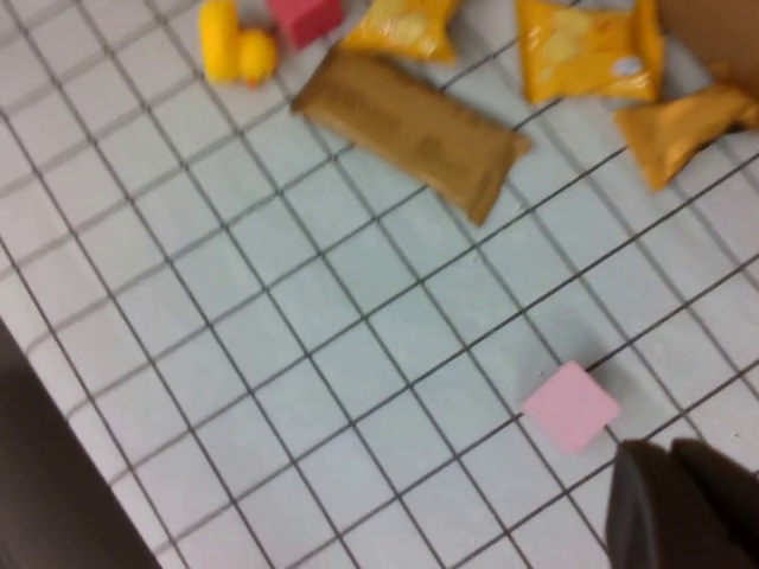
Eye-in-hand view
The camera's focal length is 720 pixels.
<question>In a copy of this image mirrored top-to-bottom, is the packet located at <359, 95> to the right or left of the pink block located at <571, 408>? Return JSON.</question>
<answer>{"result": "left"}</answer>
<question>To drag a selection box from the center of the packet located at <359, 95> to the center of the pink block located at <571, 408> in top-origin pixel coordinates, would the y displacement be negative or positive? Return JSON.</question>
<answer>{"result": "positive"}</answer>
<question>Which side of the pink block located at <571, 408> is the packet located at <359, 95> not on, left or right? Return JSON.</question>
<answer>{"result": "right"}</answer>
